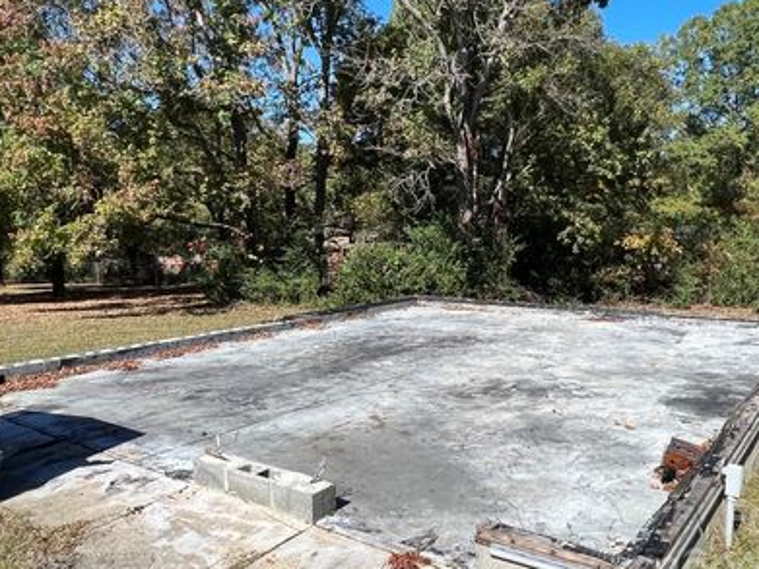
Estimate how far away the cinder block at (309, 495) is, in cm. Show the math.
Opposite edges: (272, 498), (337, 498)
Real span ≈ 35.7 cm
Span in the image = 337 - 272 = 65 px
Focal length ≈ 670 px
Depth = focal length × real span / span in the image = 670 × 35.7 / 65 = 368.0 cm
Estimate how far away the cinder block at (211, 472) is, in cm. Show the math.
Opposite edges: (209, 454), (209, 488)
Real span ≈ 20.2 cm
Span in the image = 488 - 454 = 34 px
Depth = focal length × real span / span in the image = 670 × 20.2 / 34 = 398.1 cm
